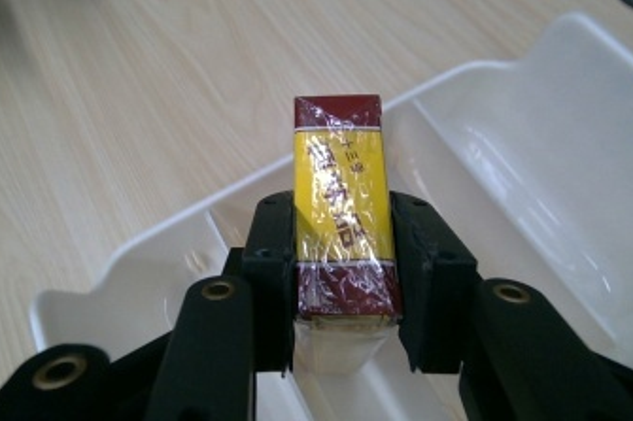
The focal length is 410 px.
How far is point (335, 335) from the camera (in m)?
0.089
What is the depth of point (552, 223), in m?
0.218
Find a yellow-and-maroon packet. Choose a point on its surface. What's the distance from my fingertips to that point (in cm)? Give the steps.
Where the fingertips would meet: pixel (332, 218), depth ≈ 11.2 cm
Yellow-and-maroon packet: pixel (344, 216), depth ≈ 8.9 cm
Ahead = object depth - fingertip depth = 8.9 - 11.2 = -2.3 cm
Right of the fingertips ≈ 0.1 cm
Down from the fingertips ≈ -0.2 cm
Distance = √(ahead² + right² + down²) = √((-2.3)² + 0.1² + (-0.2)²) = 2.3 cm
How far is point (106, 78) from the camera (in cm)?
29.1
